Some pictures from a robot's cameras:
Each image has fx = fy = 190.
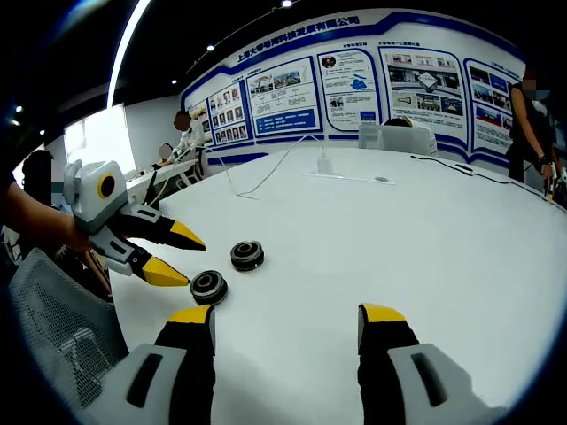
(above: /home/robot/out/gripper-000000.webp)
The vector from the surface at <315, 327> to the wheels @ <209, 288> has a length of 113mm.
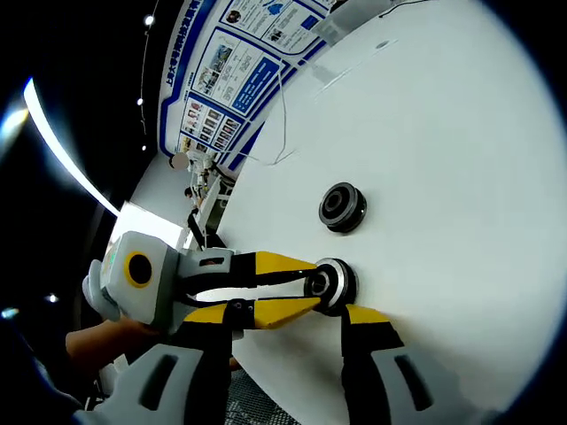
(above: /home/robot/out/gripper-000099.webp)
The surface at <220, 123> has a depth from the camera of 2690mm.
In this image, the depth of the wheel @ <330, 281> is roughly 122mm.
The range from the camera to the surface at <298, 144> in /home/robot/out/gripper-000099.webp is 353mm.
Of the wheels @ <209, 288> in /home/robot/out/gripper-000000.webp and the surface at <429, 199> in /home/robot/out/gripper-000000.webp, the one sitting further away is the surface at <429, 199> in /home/robot/out/gripper-000000.webp.
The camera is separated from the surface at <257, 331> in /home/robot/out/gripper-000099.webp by 199mm.
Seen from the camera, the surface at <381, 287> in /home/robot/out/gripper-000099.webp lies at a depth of 108mm.
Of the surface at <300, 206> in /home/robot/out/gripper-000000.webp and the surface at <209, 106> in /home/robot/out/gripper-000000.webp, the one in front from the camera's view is the surface at <300, 206> in /home/robot/out/gripper-000000.webp.
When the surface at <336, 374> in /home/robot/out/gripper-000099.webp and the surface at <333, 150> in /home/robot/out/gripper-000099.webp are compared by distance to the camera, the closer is the surface at <336, 374> in /home/robot/out/gripper-000099.webp.
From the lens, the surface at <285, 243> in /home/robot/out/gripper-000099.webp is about 237mm away.
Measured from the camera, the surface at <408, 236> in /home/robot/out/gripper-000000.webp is 232mm away.
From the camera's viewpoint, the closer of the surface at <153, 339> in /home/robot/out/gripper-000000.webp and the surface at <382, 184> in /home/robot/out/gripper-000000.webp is the surface at <153, 339> in /home/robot/out/gripper-000000.webp.
